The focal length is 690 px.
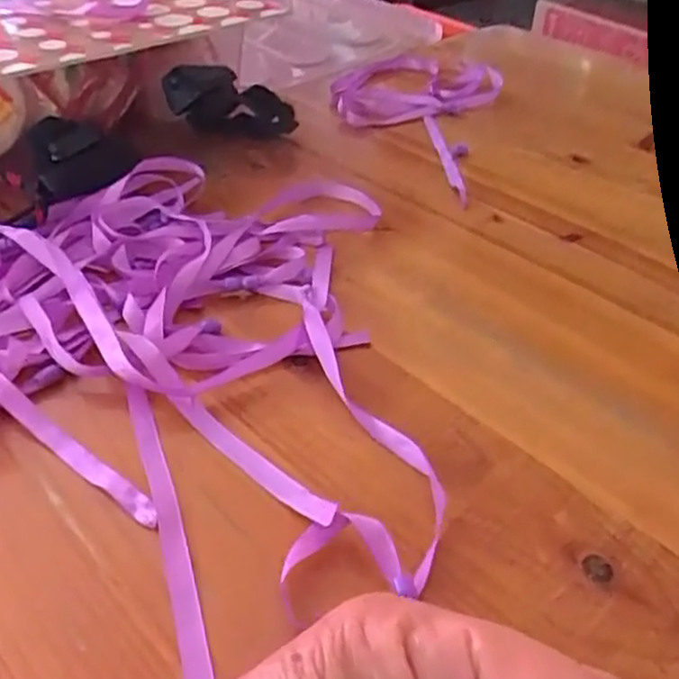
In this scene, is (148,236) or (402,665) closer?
(402,665)

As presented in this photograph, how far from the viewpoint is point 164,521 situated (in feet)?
0.915

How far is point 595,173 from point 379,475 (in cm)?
32.7

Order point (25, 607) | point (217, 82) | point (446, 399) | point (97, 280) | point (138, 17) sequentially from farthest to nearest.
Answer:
point (217, 82) → point (138, 17) → point (97, 280) → point (446, 399) → point (25, 607)

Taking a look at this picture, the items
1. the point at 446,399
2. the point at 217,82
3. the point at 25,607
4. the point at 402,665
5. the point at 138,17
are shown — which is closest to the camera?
the point at 402,665

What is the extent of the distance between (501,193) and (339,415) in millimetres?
245

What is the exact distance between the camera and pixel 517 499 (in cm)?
28.8

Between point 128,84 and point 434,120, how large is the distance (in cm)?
26.0

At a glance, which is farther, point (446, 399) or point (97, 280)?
point (97, 280)

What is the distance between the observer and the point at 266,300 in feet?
1.310

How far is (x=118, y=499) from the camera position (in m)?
0.288

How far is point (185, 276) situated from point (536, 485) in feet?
0.711

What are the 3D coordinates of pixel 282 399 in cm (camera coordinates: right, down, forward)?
(-2.8, 2.9, 33.8)

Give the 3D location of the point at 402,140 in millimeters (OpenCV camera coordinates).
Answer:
(51, -164, 567)

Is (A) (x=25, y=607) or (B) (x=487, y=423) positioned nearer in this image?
(A) (x=25, y=607)

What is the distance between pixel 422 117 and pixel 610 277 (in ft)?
0.828

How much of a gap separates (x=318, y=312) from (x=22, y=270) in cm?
17.7

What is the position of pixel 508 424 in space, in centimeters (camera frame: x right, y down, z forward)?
(7.8, 3.9, 32.0)

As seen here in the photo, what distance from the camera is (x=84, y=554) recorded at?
27.4 centimetres

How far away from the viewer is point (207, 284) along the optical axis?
0.393 m

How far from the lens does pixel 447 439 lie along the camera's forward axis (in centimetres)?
31.4

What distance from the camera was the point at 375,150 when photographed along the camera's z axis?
0.565 m

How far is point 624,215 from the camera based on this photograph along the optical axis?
45.8 centimetres
